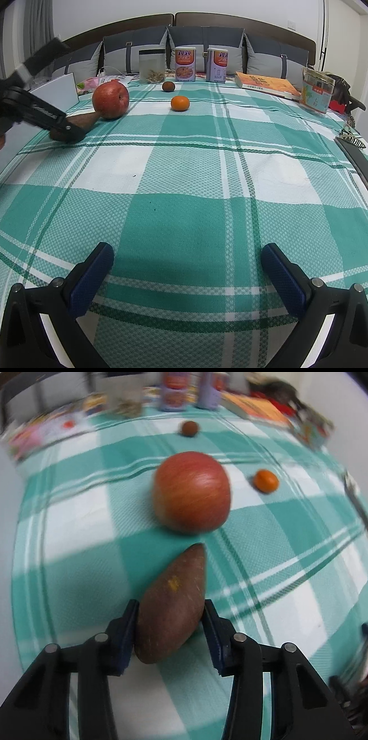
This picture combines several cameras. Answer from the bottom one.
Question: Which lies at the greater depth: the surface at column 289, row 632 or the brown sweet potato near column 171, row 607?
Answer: The surface at column 289, row 632.

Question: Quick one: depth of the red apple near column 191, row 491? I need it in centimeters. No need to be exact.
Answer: 10 centimeters.

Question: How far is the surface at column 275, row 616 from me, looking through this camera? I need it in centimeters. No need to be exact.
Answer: 13 centimeters.

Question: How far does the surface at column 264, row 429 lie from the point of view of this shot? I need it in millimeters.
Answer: 308 millimeters.

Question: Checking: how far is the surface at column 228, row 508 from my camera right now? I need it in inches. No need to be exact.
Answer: 5 inches.

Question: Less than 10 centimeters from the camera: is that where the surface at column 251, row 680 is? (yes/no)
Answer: Yes.

